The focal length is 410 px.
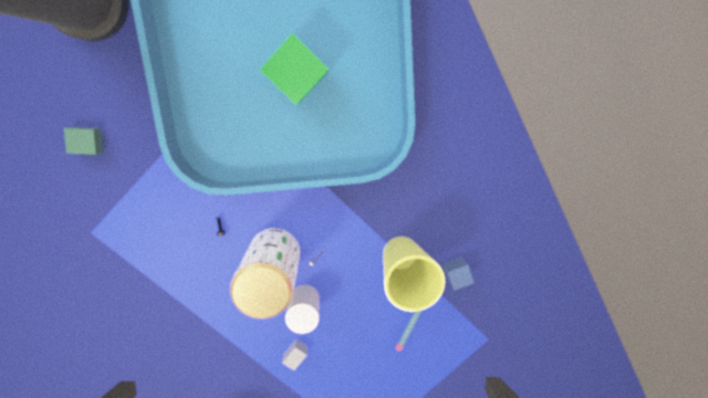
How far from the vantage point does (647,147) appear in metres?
1.246

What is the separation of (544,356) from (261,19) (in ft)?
2.010

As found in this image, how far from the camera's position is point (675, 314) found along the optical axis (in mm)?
1400

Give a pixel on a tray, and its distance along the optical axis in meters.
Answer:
(253,121), 0.503 meters

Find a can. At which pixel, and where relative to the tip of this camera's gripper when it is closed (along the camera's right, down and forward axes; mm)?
[267, 274], offset (-77, 21, 298)

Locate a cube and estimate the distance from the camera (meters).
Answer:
(458, 273), 0.544 meters

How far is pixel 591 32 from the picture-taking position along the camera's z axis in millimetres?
1153

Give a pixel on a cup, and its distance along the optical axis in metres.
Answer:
(410, 275), 0.542 metres

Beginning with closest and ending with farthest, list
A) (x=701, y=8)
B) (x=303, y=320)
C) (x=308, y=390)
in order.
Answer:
(x=303, y=320) < (x=308, y=390) < (x=701, y=8)

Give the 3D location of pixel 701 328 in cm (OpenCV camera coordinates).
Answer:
(120.7, 45.1, 142.1)

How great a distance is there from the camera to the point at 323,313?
57.7 cm

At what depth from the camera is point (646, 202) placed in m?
1.291

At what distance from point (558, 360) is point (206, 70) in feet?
2.105

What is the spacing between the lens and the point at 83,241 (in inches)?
20.88

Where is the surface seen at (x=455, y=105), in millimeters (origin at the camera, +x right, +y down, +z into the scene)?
(128, -118, 517)

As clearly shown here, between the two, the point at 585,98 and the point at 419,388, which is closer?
the point at 419,388

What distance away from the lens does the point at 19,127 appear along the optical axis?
49.1 centimetres

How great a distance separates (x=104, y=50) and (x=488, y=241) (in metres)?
0.537

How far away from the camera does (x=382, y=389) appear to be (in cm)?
61.4

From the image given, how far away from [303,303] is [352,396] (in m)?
0.202

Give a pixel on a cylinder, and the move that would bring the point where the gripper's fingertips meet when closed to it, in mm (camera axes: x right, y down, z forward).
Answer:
(303,310), offset (-50, 81, 385)

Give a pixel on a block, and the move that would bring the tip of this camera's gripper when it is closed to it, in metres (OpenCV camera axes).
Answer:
(294, 69), offset (-0.051, -0.198, 0.313)

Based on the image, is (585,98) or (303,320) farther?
(585,98)
